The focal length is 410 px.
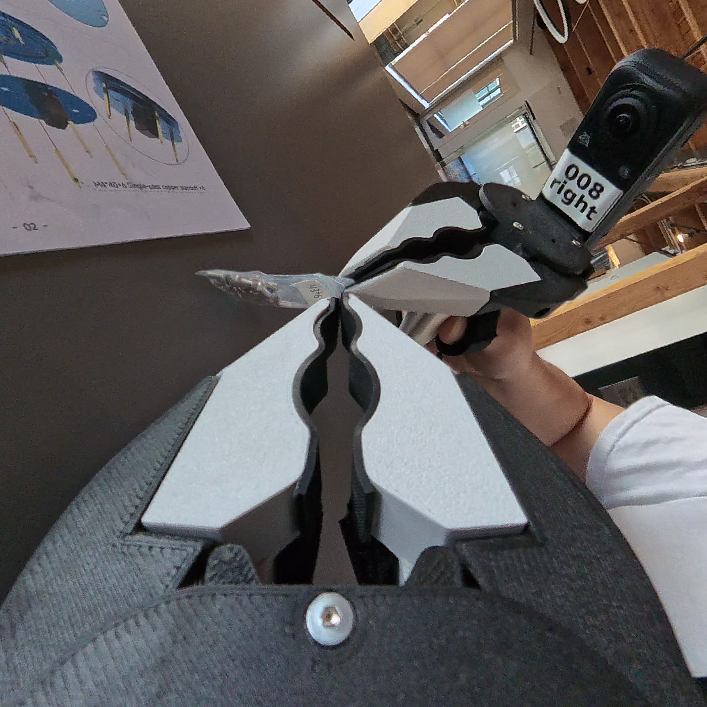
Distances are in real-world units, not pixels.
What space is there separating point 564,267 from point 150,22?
25.4 centimetres

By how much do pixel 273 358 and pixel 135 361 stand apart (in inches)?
2.23

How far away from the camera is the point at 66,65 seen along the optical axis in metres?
0.150

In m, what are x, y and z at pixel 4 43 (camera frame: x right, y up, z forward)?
(-0.120, 0.107, 0.131)

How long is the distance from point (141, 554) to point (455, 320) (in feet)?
0.574

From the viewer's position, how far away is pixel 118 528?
65 mm

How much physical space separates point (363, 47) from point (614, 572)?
0.917m

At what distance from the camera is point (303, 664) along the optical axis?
48 mm

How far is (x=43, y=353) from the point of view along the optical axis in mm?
107

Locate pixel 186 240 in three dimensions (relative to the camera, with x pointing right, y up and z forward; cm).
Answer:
(-7.1, 4.9, 16.8)

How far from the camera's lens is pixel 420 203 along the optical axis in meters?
0.196

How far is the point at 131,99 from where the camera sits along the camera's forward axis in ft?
0.566

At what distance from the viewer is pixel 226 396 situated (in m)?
0.090

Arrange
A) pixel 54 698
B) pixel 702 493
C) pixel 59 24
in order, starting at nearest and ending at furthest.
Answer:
pixel 54 698
pixel 59 24
pixel 702 493

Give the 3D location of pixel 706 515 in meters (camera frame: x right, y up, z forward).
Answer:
(0.240, -0.108, 0.289)

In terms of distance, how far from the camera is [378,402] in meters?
0.089

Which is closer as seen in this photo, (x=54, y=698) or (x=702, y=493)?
(x=54, y=698)

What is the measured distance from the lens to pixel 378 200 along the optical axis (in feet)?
1.371

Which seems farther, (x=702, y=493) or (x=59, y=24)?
(x=702, y=493)

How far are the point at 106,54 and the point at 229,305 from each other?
12.4 cm

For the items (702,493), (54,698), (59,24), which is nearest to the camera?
(54,698)

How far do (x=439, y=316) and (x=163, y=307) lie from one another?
12.1 cm
